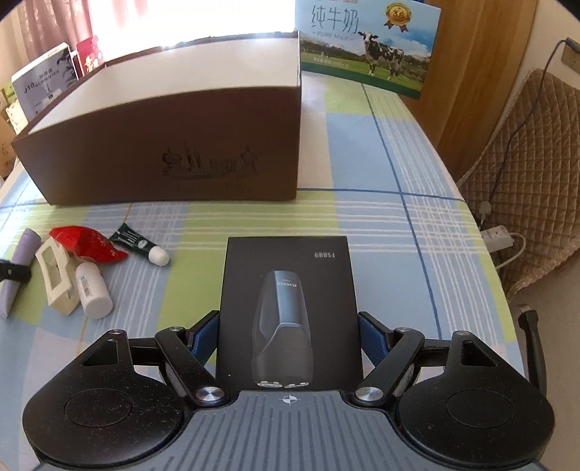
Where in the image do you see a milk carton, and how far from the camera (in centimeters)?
(366,43), 38.2 centimeters

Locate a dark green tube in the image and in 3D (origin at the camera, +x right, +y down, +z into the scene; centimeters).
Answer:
[139, 244], at (-13.6, -0.5, 22.0)

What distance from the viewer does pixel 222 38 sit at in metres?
0.307

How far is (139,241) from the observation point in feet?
0.733

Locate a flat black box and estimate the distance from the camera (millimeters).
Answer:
(286, 290), 128 millimeters

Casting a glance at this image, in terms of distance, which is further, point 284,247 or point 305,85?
point 305,85

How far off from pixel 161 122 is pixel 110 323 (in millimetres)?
173

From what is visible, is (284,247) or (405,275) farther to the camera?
(405,275)

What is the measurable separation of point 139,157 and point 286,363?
0.726ft

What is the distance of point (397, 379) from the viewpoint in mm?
63

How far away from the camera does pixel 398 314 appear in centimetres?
20.0

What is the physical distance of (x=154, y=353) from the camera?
0.271 ft

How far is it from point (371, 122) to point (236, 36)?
9.70 inches

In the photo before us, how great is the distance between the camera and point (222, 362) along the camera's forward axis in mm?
113

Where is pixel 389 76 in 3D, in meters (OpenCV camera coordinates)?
(0.190, -0.334, 0.417)

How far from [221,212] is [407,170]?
8.81 inches

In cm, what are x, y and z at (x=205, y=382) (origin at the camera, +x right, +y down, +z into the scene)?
(-2.2, 3.5, 6.3)

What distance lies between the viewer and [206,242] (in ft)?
0.784

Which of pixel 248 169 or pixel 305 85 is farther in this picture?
pixel 305 85

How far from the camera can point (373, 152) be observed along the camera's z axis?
0.319 m
